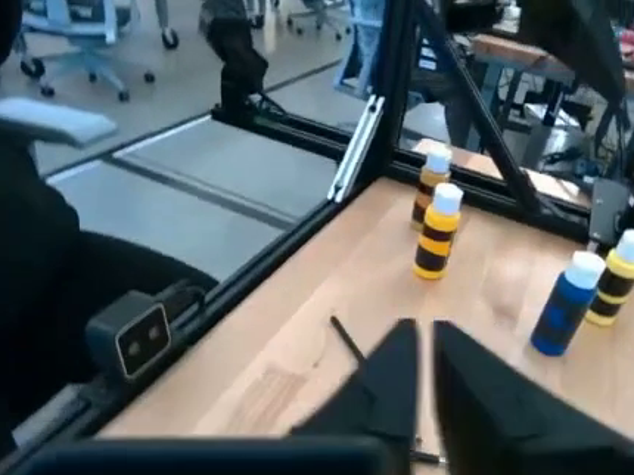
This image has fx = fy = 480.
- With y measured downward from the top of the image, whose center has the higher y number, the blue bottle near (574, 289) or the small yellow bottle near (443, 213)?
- The blue bottle
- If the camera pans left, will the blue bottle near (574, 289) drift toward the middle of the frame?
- No
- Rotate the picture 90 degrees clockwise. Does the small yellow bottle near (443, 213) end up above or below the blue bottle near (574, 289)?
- Above
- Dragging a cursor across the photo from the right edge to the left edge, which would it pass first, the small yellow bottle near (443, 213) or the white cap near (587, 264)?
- The white cap
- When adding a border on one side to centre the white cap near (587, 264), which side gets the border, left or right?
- Right
